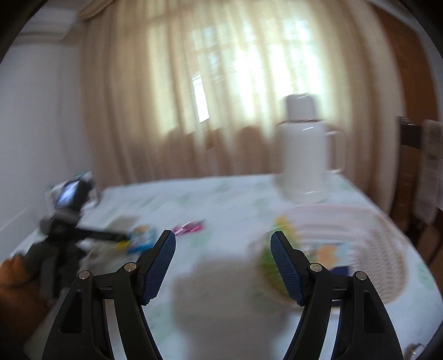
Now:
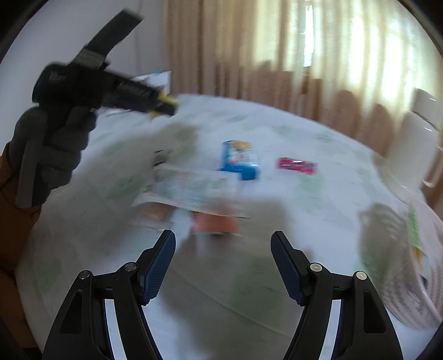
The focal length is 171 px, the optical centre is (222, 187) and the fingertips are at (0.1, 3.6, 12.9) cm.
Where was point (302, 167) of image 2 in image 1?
[191, 229]
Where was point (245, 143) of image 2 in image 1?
[146, 225]
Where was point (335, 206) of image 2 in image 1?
[222, 249]
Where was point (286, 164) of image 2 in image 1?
[178, 231]
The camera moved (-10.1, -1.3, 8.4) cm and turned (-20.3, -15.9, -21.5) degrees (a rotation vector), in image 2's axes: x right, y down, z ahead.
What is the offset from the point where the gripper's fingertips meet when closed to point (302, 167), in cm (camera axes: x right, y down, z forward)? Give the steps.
In image 1: (191, 229)
Lens distortion: too large to triangulate
Depth: about 25.4 cm
Right of the camera: about 13.0 cm
Down from the camera: about -3.1 cm
Offset = (right, down, depth) - fingertips = (13.0, -3.1, 25.4) - (0.1, 3.6, 12.9) = (12.9, -6.7, 12.5) cm
Between the fingers? no
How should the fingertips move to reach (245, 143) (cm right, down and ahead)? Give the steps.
In image 1: (146, 225)
Lens distortion: too large to triangulate
Depth: about 27.7 cm
Right of the camera: about 3.8 cm
Down from the camera: about -7.3 cm
Offset = (right, down, depth) - fingertips = (3.8, -7.3, 27.7) - (0.1, 3.6, 12.9) = (3.7, -10.9, 14.8) cm
Between the fingers? no
